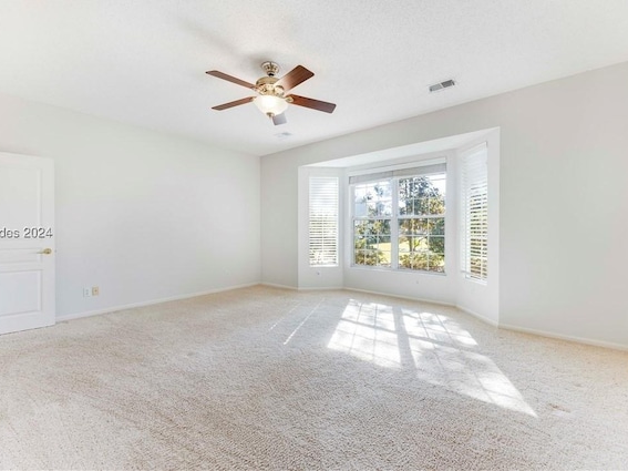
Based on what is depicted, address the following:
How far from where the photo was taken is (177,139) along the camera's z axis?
529 centimetres

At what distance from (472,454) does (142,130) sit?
553cm

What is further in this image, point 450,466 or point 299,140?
point 299,140

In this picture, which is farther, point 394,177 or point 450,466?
point 394,177

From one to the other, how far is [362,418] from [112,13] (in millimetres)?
3372

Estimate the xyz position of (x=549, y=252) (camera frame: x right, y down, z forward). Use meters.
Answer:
(2.59, 0.18, 3.34)

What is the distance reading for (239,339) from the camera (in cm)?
337

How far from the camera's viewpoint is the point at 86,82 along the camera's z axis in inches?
134

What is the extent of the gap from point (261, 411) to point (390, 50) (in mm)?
3092

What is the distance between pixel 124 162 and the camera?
15.4 ft

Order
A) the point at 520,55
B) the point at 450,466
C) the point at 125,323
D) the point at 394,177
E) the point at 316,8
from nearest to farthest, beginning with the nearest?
the point at 450,466 → the point at 316,8 → the point at 520,55 → the point at 125,323 → the point at 394,177

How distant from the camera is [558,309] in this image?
330cm

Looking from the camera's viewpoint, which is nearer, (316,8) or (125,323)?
(316,8)

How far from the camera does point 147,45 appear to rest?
2709 millimetres

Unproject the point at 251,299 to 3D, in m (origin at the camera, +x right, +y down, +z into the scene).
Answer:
(-1.04, 1.08, 5.22)

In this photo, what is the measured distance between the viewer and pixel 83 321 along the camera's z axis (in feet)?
13.3

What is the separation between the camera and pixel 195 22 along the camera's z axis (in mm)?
2416

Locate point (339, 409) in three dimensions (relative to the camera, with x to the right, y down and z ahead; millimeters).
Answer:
(171, 1165, 2065)

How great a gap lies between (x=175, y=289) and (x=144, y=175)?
6.32 feet

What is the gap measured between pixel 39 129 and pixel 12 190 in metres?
0.86

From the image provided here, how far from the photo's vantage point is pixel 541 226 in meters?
3.38

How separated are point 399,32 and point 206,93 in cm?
225

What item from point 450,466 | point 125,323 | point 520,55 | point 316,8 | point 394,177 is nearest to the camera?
point 450,466
